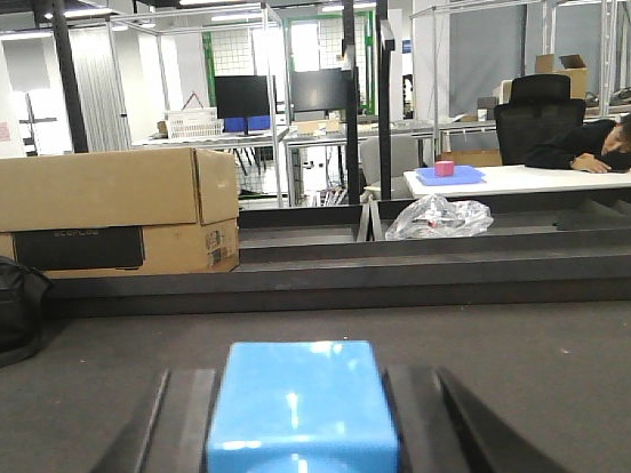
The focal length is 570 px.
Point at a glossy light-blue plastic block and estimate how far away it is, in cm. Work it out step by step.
Position in the image: (301, 417)
Endpoints: (207, 444), (399, 444)
Apparent span = 399 - 207 = 192 px
Physical span ≈ 2.8 cm
Depth = focal length · physical span / apparent span = 570 · 2.8 / 192 = 8.3 cm
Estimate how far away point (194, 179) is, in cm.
96.4
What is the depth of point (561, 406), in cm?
64.3
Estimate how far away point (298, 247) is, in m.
1.159
